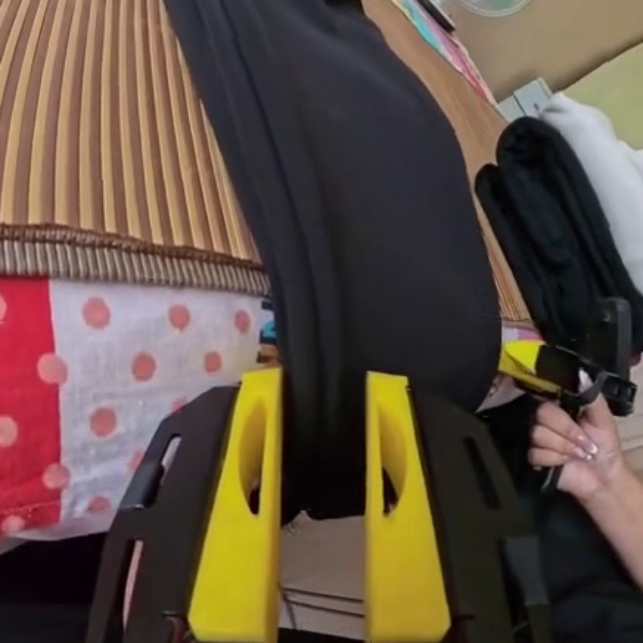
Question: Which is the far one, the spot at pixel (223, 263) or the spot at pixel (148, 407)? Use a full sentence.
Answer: Measured from the camera, the farther of the spot at pixel (223, 263) and the spot at pixel (148, 407) is the spot at pixel (223, 263).

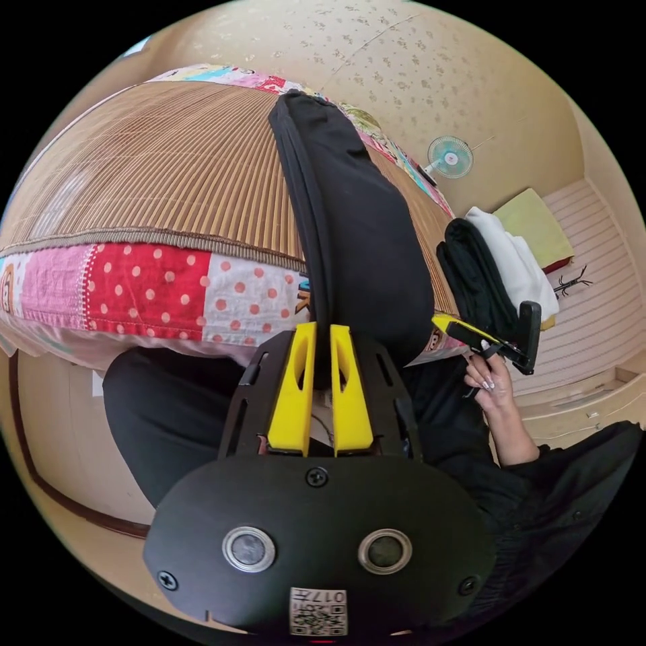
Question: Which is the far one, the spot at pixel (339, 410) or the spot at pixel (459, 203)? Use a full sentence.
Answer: Measured from the camera, the farther of the spot at pixel (339, 410) and the spot at pixel (459, 203) is the spot at pixel (459, 203).

